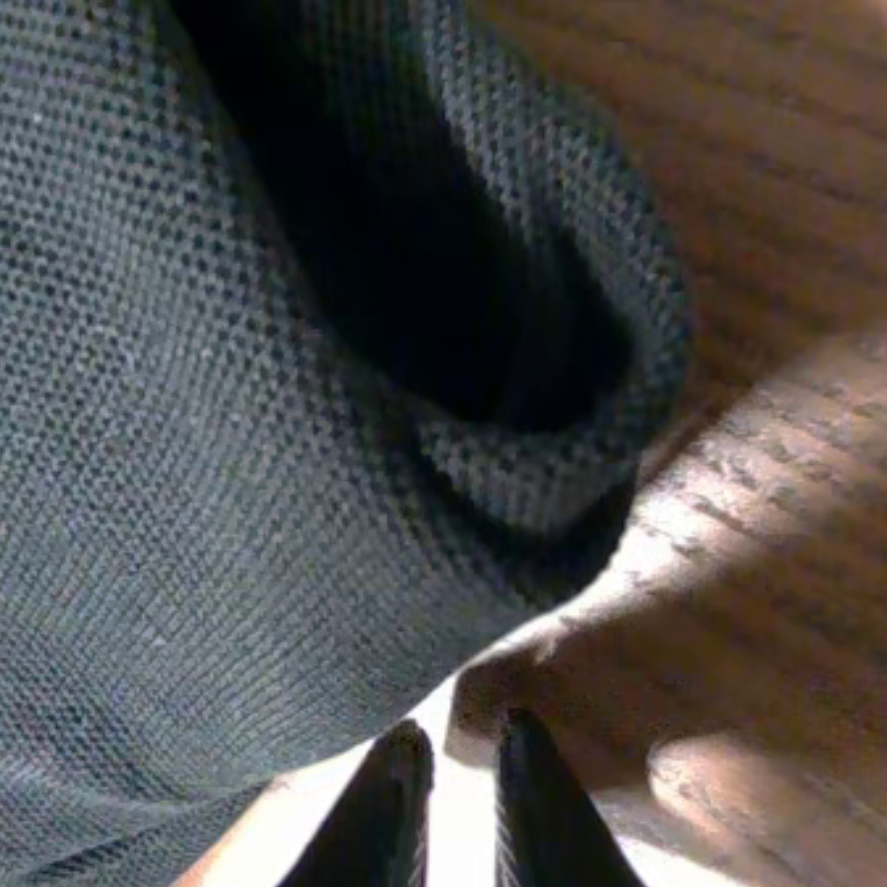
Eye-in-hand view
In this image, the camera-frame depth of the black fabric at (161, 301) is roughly 72 mm.
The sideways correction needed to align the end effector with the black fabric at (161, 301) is 26 mm to the left.
